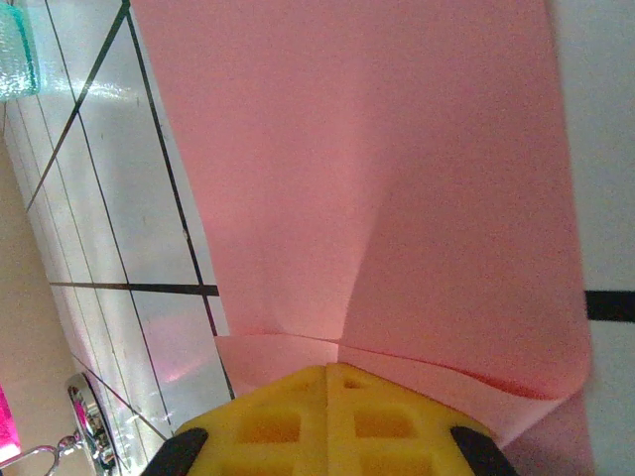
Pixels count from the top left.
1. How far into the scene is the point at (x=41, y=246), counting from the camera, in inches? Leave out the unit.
19.5
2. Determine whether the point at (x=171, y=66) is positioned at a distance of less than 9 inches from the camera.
Yes.
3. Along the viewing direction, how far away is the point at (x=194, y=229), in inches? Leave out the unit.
5.2
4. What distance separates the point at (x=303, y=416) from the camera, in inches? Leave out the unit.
2.7
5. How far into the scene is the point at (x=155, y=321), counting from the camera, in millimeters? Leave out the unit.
195
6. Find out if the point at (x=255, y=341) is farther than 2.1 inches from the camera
Yes.
